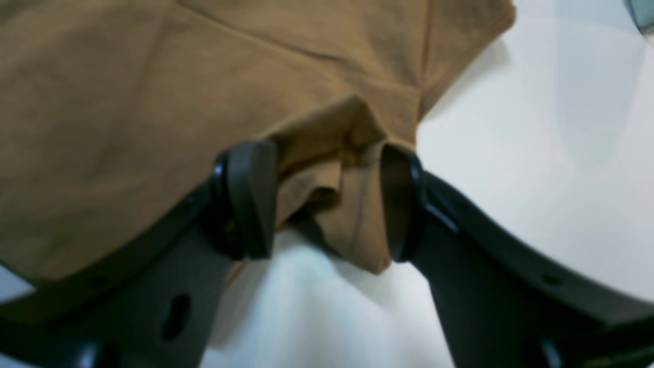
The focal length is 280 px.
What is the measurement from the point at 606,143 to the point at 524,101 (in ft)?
0.323

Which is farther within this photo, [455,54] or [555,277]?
[455,54]

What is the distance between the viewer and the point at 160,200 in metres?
0.145

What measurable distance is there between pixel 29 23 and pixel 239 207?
20.5 centimetres

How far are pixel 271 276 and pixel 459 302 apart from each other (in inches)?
4.79

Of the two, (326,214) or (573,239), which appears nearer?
(326,214)

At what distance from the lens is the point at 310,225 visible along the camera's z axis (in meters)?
0.180

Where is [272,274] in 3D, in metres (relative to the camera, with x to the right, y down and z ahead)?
(-0.033, 0.054, 0.170)

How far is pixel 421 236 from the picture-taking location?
0.084 m

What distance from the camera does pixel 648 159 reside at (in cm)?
27.4

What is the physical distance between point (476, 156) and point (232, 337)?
0.215 metres

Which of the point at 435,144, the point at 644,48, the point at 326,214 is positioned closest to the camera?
the point at 326,214

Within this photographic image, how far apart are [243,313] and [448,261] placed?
13.2cm

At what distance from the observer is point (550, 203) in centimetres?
23.3

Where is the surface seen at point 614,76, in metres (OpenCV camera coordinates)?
(0.298, -0.112, 0.285)

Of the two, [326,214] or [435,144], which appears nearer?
[326,214]

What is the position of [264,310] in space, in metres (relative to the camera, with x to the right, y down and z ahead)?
(-0.037, 0.074, 0.164)

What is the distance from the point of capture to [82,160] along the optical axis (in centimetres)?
14.2

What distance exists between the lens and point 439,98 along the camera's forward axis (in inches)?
8.74

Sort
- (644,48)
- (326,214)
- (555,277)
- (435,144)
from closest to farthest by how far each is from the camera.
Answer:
1. (555,277)
2. (326,214)
3. (435,144)
4. (644,48)

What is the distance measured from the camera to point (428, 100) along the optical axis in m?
0.218

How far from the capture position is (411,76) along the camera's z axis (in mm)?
209

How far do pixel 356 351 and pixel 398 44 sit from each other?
0.217m
